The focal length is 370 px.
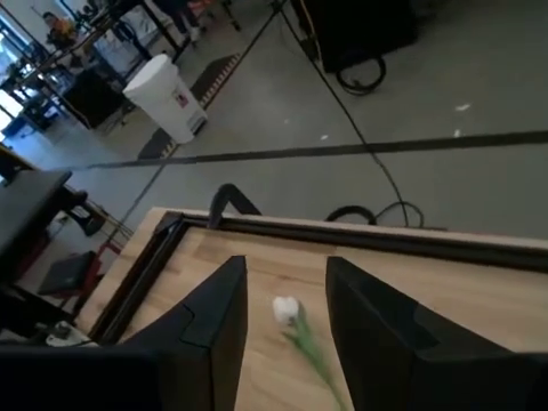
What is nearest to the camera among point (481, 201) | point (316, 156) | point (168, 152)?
point (481, 201)

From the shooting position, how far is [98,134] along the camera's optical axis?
496.4 centimetres

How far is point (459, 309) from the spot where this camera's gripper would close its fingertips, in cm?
37.7

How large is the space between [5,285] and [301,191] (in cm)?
144.9

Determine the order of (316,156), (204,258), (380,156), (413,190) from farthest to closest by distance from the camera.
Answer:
1. (316,156)
2. (380,156)
3. (413,190)
4. (204,258)

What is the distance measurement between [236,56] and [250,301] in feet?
12.546

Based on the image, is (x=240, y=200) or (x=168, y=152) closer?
(x=240, y=200)

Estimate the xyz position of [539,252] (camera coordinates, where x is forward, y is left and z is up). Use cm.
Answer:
(40.6, -28.0, -5.0)

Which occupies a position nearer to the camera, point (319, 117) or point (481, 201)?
point (481, 201)

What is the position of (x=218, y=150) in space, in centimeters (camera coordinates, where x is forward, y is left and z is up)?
(288.0, 43.3, 43.0)

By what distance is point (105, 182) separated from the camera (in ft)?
12.344

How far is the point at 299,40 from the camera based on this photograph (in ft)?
10.665

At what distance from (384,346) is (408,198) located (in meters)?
1.672

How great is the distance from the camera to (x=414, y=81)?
2136 millimetres

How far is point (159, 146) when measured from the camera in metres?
3.585

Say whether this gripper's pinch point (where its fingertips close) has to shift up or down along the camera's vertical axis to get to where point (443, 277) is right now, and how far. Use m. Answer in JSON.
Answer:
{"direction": "down", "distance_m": 0.066}

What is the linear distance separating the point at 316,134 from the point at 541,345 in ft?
6.689

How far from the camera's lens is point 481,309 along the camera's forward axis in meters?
0.405

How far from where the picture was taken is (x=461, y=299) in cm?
42.1

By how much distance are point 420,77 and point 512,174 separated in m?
0.905

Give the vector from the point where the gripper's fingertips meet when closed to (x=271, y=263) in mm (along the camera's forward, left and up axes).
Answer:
(489, 10, -73)

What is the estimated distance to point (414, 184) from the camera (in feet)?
5.477

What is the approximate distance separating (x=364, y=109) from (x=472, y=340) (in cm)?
227.9

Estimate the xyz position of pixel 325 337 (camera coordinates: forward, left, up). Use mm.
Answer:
(472, -65, -166)

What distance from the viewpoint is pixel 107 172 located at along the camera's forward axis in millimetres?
3892

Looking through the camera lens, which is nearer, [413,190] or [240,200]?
[240,200]

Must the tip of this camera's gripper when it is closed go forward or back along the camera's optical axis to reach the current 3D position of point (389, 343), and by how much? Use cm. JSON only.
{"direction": "back", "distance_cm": 4.1}
